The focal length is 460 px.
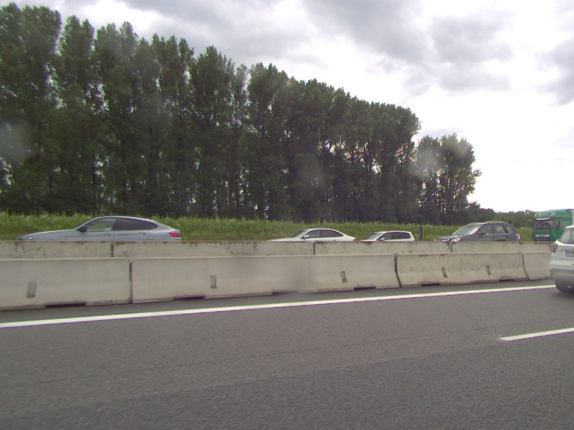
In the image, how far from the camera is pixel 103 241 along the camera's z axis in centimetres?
1284

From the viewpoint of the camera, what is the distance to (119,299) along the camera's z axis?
8.63 metres

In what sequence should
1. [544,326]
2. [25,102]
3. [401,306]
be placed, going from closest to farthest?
1. [544,326]
2. [401,306]
3. [25,102]

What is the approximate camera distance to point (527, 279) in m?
8.46

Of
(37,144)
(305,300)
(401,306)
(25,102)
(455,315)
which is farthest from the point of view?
(37,144)

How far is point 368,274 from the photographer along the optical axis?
10762 millimetres

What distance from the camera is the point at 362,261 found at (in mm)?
10809

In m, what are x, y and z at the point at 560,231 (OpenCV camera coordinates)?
(5.28, 0.31, 8.30)

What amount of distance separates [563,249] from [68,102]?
82.2 meters

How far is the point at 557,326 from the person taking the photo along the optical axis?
633 cm

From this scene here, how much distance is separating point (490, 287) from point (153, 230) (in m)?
10.5

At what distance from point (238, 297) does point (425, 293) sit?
3893 mm

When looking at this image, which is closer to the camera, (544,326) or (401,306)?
(544,326)

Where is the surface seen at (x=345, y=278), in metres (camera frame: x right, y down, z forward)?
(1.38, 1.41, 10.49)

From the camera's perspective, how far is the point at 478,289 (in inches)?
375

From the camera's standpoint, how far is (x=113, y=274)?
8.77 meters

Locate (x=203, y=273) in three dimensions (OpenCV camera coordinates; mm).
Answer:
(-1633, 1122, 9352)

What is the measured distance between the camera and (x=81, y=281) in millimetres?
8530

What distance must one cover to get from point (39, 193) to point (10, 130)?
10713 millimetres

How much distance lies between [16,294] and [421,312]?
6668mm

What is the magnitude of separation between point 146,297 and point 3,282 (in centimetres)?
219

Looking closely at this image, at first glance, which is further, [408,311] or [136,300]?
[136,300]

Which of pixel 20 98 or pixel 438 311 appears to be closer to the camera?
pixel 438 311
